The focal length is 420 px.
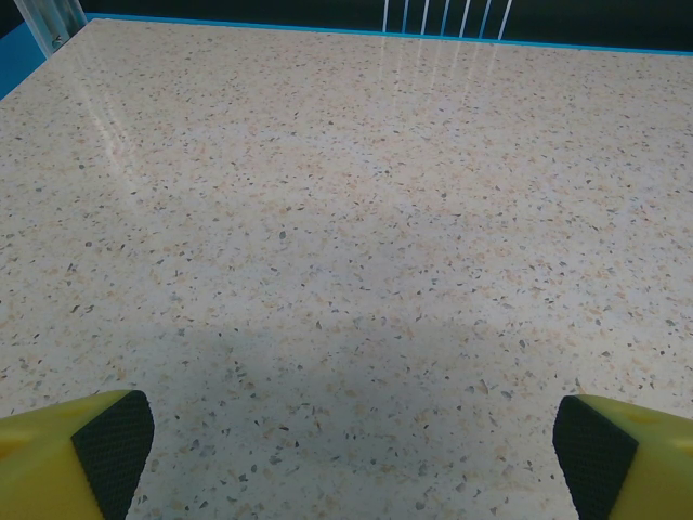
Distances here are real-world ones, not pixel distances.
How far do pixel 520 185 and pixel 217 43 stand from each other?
0.939 feet

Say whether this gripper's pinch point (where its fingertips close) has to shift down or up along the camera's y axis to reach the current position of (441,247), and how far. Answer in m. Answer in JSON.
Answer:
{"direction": "up", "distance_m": 0.040}

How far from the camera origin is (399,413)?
0.17 metres

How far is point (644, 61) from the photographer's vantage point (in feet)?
1.19

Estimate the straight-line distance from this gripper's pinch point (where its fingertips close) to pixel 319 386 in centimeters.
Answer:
8.1

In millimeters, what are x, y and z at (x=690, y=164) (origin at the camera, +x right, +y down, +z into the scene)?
(224, -62, 271)

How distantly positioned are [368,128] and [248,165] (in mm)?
87

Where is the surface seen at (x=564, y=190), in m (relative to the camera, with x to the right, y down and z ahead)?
(0.131, -0.042, 0.252)

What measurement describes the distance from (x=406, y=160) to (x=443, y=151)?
2.7 cm

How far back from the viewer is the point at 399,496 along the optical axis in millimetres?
146

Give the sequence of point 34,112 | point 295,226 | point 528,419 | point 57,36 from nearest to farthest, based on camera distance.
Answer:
point 528,419
point 295,226
point 34,112
point 57,36

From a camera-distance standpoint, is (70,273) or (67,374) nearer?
(67,374)

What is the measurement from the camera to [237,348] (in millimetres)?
182

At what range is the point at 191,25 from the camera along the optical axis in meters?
0.39

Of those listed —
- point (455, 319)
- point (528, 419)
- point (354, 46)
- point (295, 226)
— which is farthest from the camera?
point (354, 46)

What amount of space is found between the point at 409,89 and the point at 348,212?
146mm

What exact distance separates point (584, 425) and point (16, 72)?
51.0 cm

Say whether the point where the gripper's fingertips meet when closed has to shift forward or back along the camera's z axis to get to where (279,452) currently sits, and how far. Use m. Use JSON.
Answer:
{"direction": "forward", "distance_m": 0.062}

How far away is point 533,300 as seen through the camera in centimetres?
20.0

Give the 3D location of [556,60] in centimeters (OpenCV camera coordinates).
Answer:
(18.1, -17.2, 36.0)

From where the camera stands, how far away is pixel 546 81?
33.7cm

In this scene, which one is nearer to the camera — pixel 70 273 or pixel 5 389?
pixel 5 389

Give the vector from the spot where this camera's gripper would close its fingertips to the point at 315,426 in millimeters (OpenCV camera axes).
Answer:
(-13, 30, 68)

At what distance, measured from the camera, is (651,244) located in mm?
226

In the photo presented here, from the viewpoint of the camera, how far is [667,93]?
327mm

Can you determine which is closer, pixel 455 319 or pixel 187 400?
pixel 187 400

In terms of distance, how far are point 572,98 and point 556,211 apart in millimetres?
137
